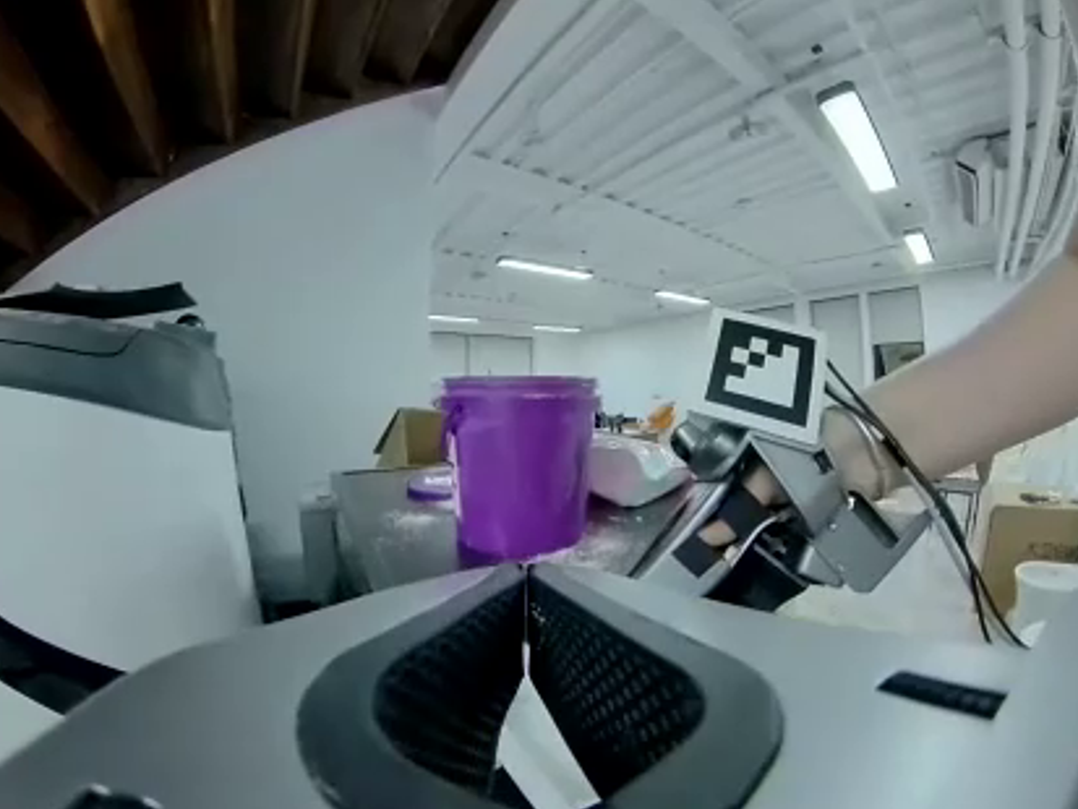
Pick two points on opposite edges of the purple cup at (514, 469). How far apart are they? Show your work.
True span ≈ 12.4 cm
Edge pixels: (455, 469), (585, 469)
Apparent span = 585 - 455 = 130 px
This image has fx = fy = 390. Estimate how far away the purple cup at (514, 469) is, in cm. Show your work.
Depth = focal length × true span / apparent span = 390 × 12.4 / 130 = 37.2 cm
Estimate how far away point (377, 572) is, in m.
0.29
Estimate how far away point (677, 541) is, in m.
0.18
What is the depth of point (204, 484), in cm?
30.8
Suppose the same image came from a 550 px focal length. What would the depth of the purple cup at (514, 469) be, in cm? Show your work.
Depth = focal length × true span / apparent span = 550 × 12.4 / 130 = 52.5 cm
